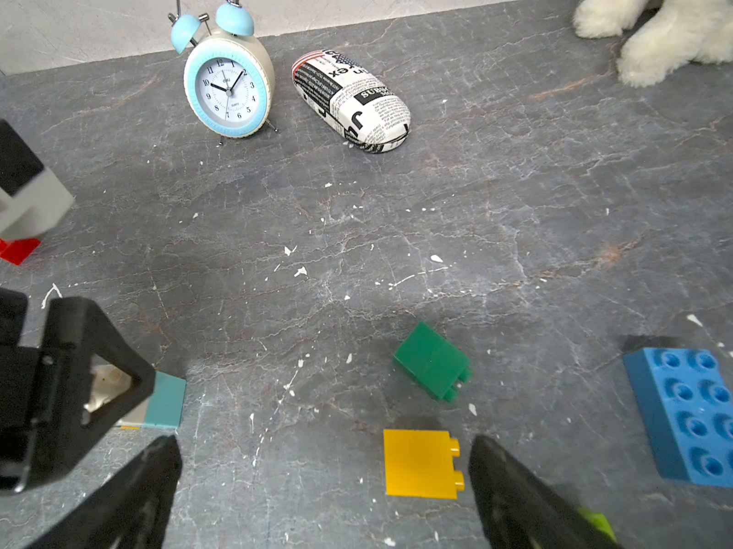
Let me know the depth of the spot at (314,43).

39.9 centimeters or so.

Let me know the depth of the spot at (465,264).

25.3 centimeters or so.

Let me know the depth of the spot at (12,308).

9.7 centimeters or so.

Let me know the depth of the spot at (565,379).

21.4 centimeters or so.

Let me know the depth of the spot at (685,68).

32.5 centimeters or so.

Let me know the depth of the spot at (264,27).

42.8 centimeters or so.

